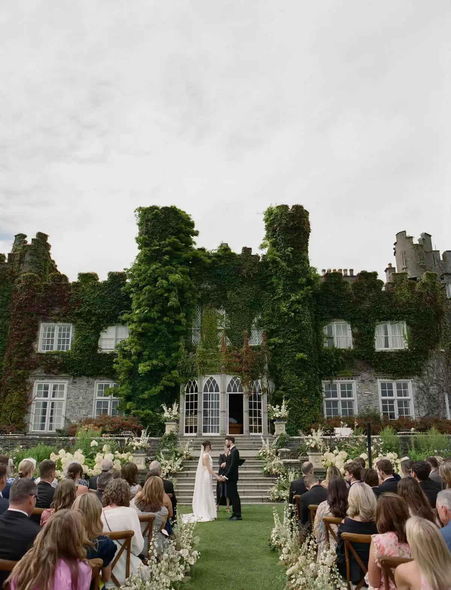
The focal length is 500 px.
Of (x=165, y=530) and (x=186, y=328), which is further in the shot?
(x=186, y=328)

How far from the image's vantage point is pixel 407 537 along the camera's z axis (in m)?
3.38

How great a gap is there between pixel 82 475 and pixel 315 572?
7.94 m

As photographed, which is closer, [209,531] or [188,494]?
[209,531]

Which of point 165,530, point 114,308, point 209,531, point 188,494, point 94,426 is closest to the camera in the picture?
point 165,530

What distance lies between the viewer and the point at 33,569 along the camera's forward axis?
3377 mm

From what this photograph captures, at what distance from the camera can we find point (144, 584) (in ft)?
17.6

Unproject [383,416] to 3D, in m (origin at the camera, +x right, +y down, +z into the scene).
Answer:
(7.33, 5.65, 23.05)

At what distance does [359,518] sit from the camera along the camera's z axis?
5.21 metres

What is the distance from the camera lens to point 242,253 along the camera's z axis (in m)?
24.8

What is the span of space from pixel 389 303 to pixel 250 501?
13.7m

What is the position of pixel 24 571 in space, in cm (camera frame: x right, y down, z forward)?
(-137, 189, 340)

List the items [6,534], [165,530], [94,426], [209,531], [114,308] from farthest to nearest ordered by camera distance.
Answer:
[114,308] → [94,426] → [209,531] → [165,530] → [6,534]

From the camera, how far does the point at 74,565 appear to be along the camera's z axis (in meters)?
3.59

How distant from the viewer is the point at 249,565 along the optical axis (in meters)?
7.89

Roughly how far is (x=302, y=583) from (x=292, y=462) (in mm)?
10475

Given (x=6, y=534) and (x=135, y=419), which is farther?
(x=135, y=419)

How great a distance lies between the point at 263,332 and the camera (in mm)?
23375

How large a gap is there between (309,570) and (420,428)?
17.1 m

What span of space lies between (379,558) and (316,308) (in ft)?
68.1

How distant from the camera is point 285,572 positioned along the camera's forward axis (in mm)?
7352

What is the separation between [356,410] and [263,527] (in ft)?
45.1

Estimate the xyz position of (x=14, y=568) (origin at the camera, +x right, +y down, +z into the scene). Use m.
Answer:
(-1.49, 1.93, 3.51)
